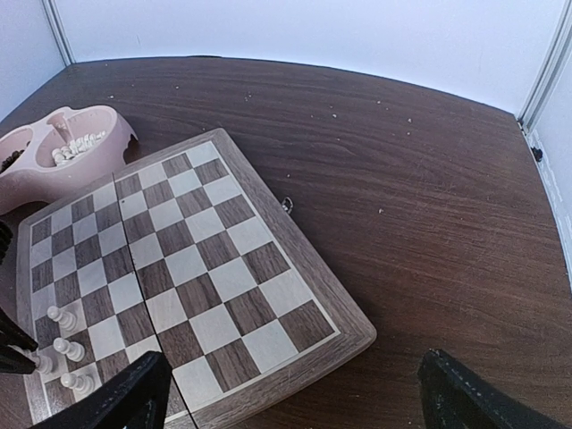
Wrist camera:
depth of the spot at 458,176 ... 0.34 m.
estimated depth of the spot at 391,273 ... 0.26 m.
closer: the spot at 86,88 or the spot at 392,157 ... The spot at 392,157.
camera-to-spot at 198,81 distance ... 0.49 m.
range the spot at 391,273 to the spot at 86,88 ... 0.69 m.
